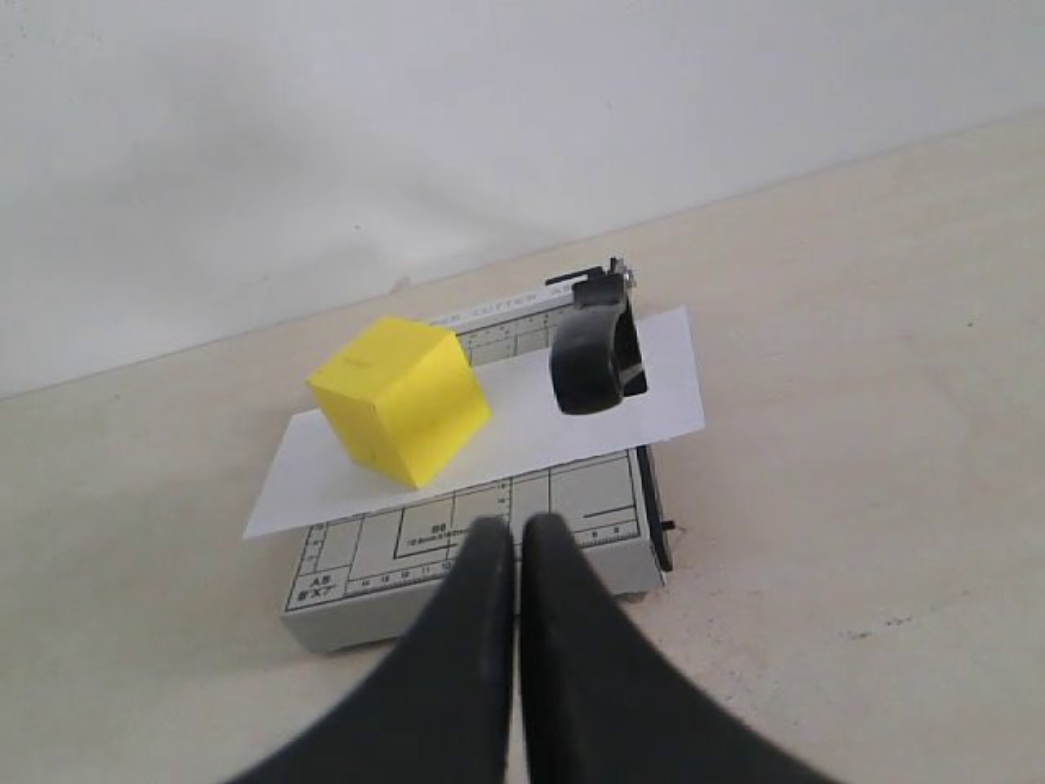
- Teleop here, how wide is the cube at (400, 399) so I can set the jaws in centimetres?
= 8.4
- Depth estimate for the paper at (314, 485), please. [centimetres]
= 44.6
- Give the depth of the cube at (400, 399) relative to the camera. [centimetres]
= 39.4
